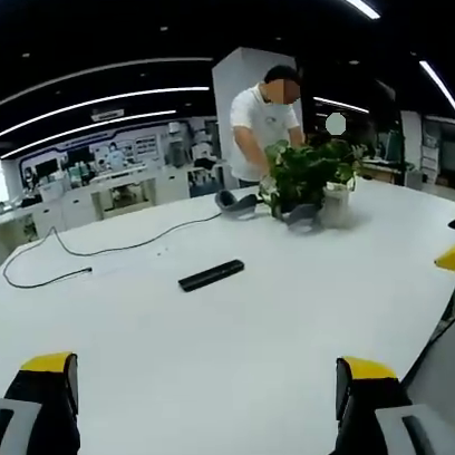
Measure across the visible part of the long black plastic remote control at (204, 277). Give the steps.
Physical span ≈ 14.8 cm
Endpoints: (180, 287), (243, 263)
Span in pixels = √((243 - 180)² + (287 - 263)²) = 67 px
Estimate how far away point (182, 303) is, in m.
0.430
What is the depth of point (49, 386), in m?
0.065
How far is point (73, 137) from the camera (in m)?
4.052
